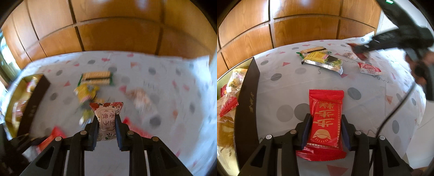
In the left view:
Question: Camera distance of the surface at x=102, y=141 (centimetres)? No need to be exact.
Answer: Roughly 16 centimetres.

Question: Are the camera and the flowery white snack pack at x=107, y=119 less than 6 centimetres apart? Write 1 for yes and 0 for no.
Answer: 0

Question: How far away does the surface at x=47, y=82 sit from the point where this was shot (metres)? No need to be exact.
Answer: Roughly 0.26 metres.

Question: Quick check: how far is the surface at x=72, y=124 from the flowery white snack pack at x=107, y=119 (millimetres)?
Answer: Roughly 129 millimetres.

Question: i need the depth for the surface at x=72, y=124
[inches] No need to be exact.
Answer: Roughly 7 inches.

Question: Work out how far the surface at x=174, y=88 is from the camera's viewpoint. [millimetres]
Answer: Roughly 207 millimetres.

